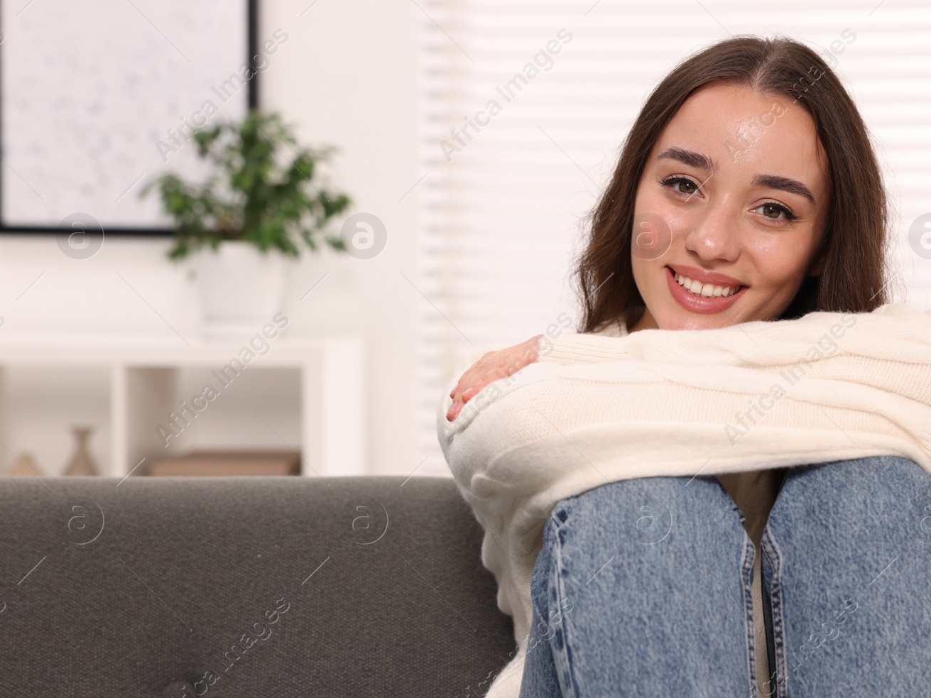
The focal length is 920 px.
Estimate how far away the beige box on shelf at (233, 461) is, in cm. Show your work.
Edge pixels: (151, 463), (301, 463)
Actual size ≈ 34.4 cm
Size in the image = 301 - 151 = 150 px
Depth = focal length * actual size / size in the image = 920 * 34.4 / 150 = 211.0 cm
